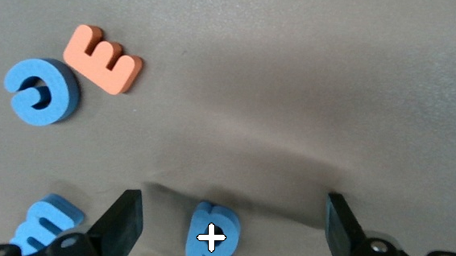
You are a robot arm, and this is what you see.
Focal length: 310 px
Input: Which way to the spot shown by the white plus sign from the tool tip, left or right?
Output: left
